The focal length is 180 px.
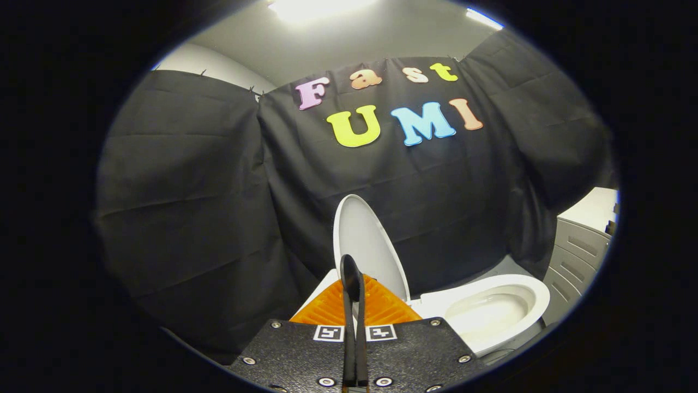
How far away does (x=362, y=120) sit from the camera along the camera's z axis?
3.376ft

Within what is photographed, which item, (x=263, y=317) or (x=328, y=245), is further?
(x=328, y=245)

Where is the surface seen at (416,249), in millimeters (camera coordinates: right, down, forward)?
(360, 307, 966)

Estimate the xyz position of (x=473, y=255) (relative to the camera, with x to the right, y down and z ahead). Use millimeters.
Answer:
(771, 390, 939)

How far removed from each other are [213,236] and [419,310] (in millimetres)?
902

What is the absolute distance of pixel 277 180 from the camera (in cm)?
106.4

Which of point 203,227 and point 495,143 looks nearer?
point 203,227

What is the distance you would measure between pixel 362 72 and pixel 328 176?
3.368 ft

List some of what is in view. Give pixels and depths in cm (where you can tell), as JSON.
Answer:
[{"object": "dark textured plate", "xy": [414, 349]}, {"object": "black cloth booth wall", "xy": [218, 208], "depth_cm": 69.1}, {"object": "white oval plastic toilet lid", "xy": [365, 240]}, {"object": "white ceramic toilet", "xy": [517, 289]}]

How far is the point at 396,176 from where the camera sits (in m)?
0.988

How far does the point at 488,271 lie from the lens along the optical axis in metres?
0.892

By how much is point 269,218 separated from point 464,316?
1067mm

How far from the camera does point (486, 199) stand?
0.927 m

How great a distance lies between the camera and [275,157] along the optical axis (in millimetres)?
1084

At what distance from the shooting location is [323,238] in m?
1.032

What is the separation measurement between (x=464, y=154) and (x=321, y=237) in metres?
1.073

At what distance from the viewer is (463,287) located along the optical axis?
0.413 metres
